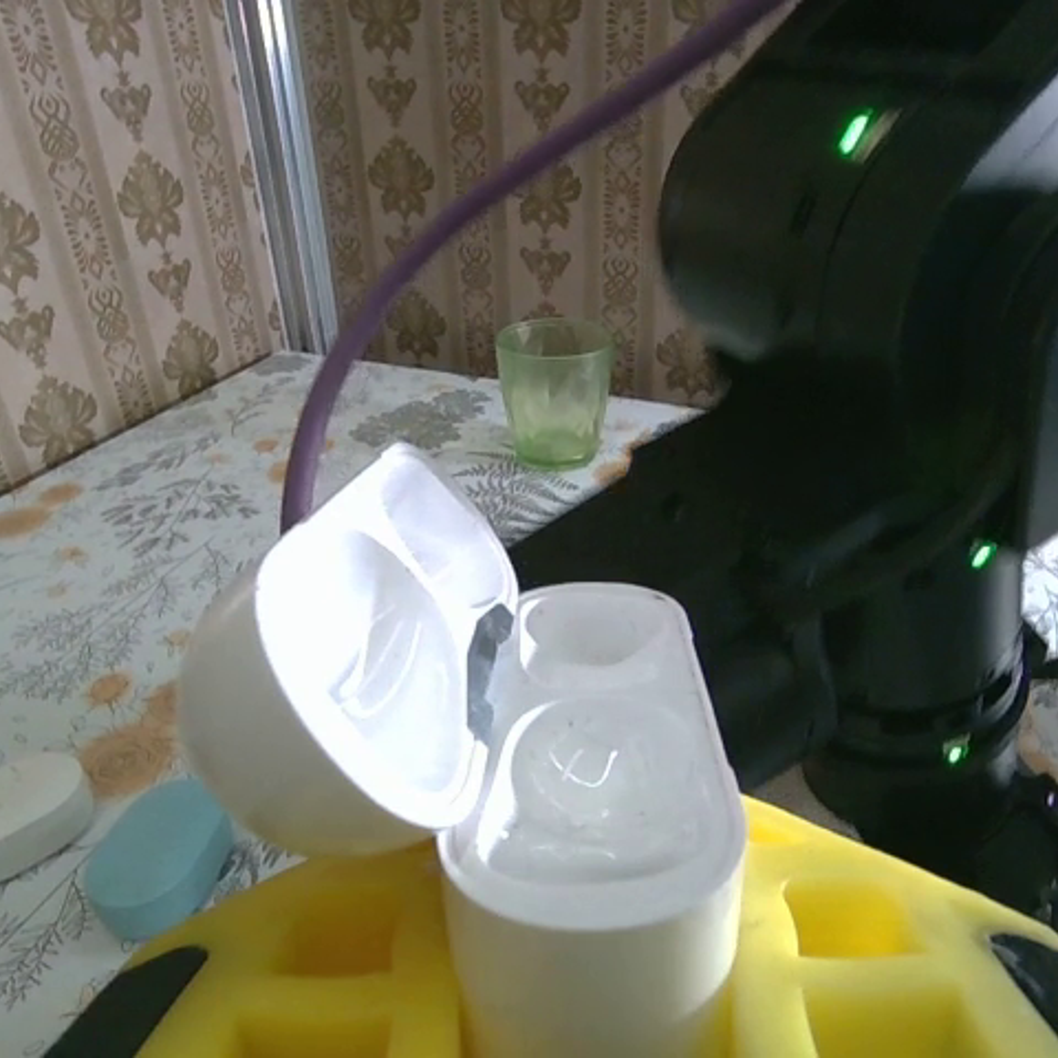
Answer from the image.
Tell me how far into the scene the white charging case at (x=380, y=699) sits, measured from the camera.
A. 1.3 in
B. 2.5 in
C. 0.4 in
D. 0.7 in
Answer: B.
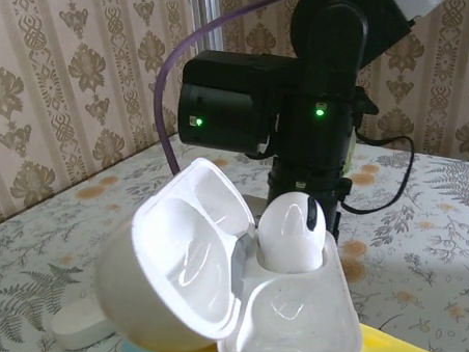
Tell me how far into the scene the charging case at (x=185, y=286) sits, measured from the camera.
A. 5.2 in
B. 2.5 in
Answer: B.
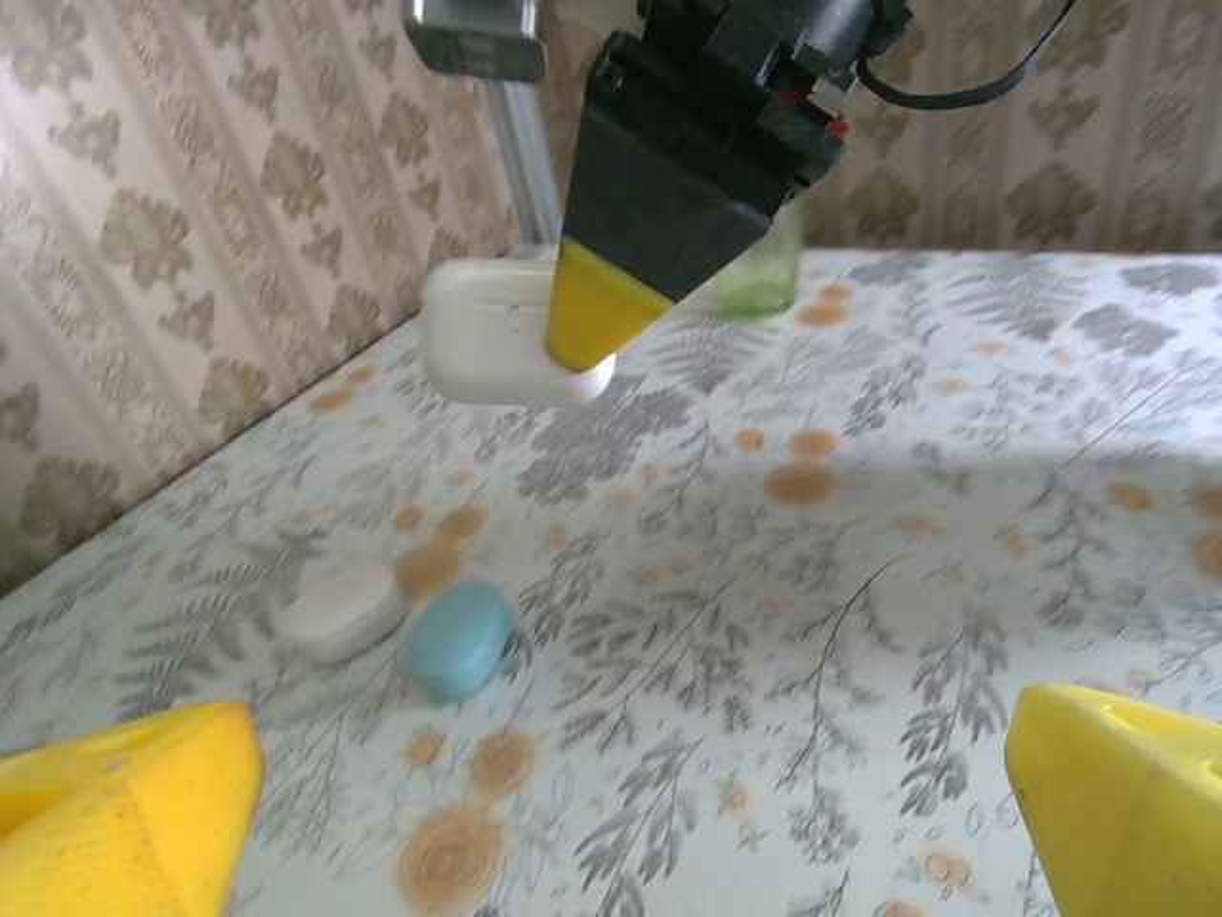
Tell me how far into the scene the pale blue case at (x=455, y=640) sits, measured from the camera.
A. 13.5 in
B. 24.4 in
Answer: A.
